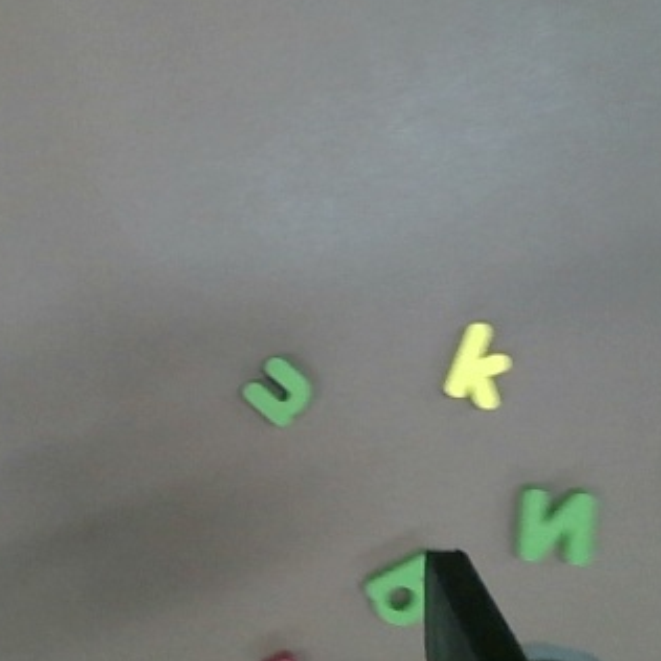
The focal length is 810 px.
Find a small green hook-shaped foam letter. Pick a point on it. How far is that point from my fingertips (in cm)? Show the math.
Where the fingertips would meet: at (187, 566), depth ≈ 16.4 cm
Small green hook-shaped foam letter: at (285, 402), depth ≈ 35.2 cm
Forward = object depth - fingertip depth = 35.2 - 16.4 = 18.8 cm
Right of the fingertips ≈ 3.0 cm
Down from the fingertips ≈ -0.3 cm
Distance = √(forward² + right² + down²) = √(18.8² + 3.0² + (-0.3)²) = 19.0 cm
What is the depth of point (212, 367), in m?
0.35
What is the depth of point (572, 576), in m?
0.35
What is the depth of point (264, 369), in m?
0.35
